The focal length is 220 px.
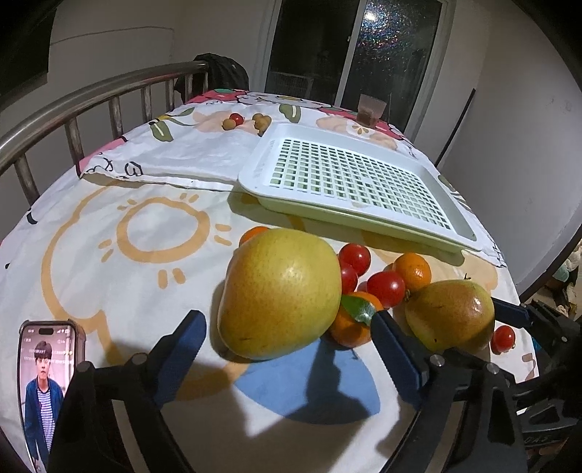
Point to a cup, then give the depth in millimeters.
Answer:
(371, 109), 549 millimeters

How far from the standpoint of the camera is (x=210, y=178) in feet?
0.784

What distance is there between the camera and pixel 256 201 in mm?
234

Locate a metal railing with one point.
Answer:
(91, 95)

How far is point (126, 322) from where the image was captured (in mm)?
117

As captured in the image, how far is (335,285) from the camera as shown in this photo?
111 millimetres

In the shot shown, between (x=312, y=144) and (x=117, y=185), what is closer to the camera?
(x=117, y=185)

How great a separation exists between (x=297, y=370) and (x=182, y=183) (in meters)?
0.228

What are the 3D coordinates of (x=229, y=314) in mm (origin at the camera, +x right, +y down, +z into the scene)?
(-28, 31, 102)

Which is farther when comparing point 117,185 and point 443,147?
point 443,147

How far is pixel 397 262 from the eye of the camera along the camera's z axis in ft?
0.601

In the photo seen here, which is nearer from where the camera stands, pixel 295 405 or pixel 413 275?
pixel 295 405

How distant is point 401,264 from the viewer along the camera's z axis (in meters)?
0.179

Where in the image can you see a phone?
(46, 389)

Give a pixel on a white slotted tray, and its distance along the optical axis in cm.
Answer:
(360, 182), 29.2 cm

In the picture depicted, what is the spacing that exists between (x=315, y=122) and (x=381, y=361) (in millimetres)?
554

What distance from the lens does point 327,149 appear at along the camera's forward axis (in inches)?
13.94

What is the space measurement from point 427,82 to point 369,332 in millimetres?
2314

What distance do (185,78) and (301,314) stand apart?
0.917 metres

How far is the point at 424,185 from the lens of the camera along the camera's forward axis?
13.78 inches

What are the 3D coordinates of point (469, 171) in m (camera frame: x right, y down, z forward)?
(1.575, -0.679, 1.357)
